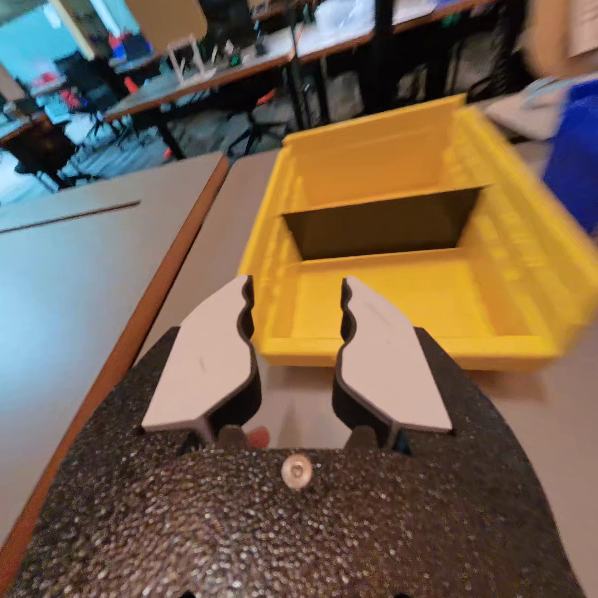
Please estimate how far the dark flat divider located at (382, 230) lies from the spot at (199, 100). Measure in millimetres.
My estimate is 1843 millimeters.
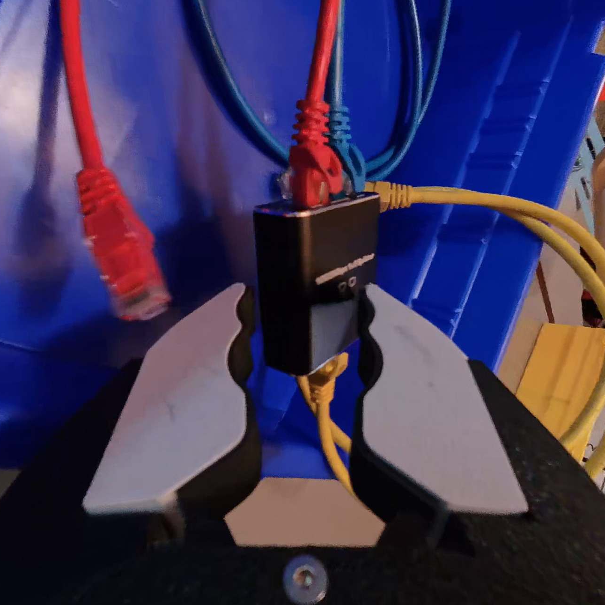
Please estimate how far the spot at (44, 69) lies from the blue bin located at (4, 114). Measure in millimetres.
My estimate is 19 millimeters.
